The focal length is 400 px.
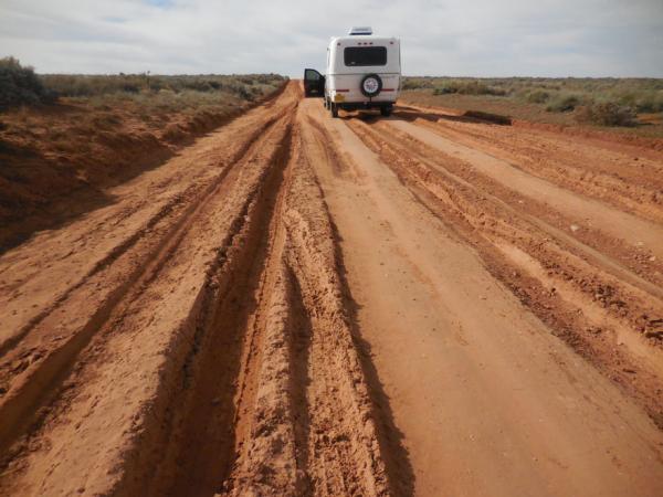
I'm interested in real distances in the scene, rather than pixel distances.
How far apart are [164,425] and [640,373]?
3542mm

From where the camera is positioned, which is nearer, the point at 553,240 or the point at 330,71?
the point at 553,240

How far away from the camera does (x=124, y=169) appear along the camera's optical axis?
28.2ft

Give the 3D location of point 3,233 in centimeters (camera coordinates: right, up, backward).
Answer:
(-421, 19, -517)

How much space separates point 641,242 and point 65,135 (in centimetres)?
1112

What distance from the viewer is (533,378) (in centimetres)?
304

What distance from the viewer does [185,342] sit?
3.27 m

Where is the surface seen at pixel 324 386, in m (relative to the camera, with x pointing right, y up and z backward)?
(-0.05, -1.00, -2.94)

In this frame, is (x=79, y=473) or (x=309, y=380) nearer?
(x=79, y=473)

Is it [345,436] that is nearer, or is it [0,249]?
[345,436]

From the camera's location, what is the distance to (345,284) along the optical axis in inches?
168

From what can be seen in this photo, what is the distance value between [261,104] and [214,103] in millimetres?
5732

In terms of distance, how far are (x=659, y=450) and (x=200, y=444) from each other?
2848 mm

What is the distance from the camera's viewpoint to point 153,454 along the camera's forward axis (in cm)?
239

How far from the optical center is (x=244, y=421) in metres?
2.67

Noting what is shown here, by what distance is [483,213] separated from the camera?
6.09 metres

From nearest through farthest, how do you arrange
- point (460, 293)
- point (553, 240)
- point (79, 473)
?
point (79, 473) → point (460, 293) → point (553, 240)

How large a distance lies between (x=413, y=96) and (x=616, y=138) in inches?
792

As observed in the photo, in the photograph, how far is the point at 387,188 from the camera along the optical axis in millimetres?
7324

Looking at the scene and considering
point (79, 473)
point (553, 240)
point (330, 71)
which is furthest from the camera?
point (330, 71)

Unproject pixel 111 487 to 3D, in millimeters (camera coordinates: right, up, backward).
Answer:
(-1156, -1254, -2109)

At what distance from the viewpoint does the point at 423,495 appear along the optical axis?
89.3 inches

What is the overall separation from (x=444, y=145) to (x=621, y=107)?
321 inches
